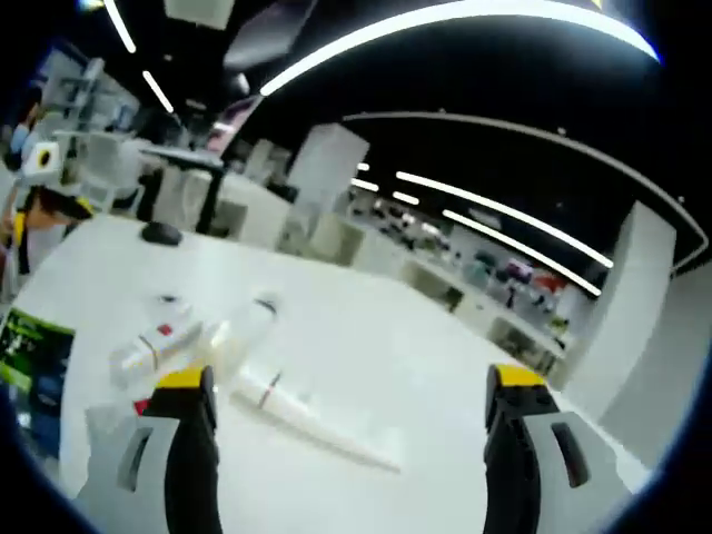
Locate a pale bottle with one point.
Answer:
(246,324)

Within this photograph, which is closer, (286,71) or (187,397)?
(187,397)

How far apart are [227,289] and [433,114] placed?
3346 millimetres

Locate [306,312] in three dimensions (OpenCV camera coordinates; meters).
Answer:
(-0.082, 0.080, 0.418)

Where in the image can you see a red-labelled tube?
(162, 339)

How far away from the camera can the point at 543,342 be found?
154.6 centimetres

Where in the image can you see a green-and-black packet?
(27, 355)

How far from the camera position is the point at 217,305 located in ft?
0.991

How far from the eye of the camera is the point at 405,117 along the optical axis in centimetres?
329.0

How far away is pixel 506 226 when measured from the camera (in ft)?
13.841

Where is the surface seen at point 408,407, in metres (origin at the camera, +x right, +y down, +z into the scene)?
(0.077, 0.189, 0.273)

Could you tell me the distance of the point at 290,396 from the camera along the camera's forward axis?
219 millimetres

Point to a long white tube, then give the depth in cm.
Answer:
(306, 417), 20.0 cm

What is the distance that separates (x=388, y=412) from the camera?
0.252 metres

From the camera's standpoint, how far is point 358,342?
0.395 m

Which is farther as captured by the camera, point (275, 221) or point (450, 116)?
point (450, 116)

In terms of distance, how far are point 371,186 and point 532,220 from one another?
3.663 metres

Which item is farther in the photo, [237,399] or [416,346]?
[416,346]

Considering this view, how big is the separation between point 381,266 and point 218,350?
9.303ft

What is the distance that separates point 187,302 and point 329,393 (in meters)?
0.227

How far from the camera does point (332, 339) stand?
1.197 ft
